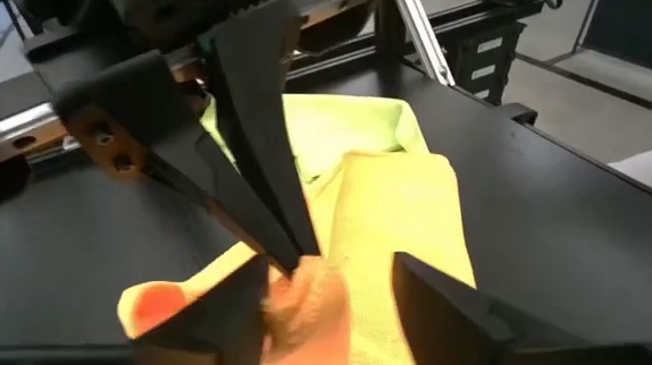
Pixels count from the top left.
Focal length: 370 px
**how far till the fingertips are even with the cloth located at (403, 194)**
About 7.8 in along the axis.

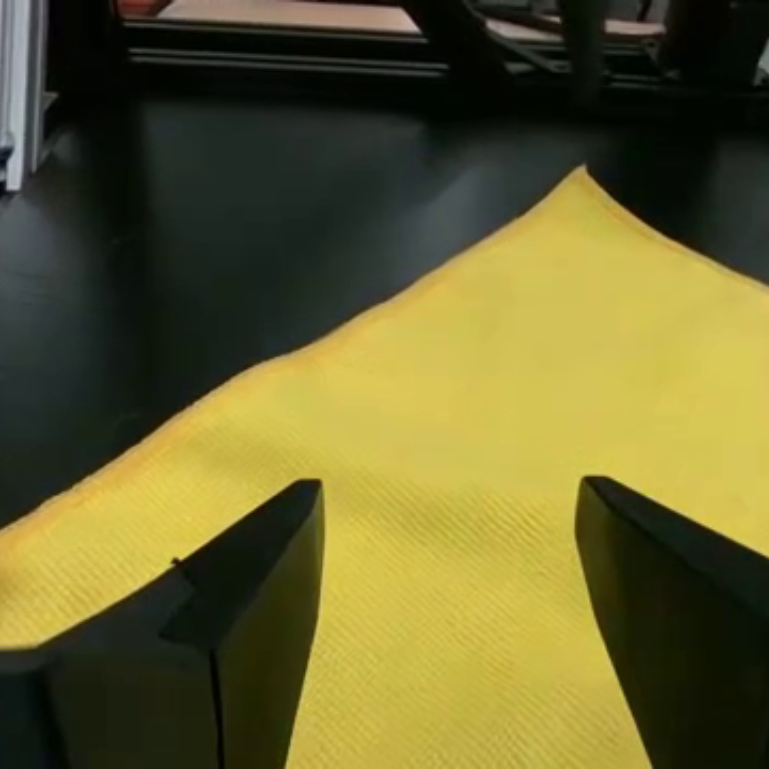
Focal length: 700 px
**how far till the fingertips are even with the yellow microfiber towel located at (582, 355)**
About 5.5 in along the axis.

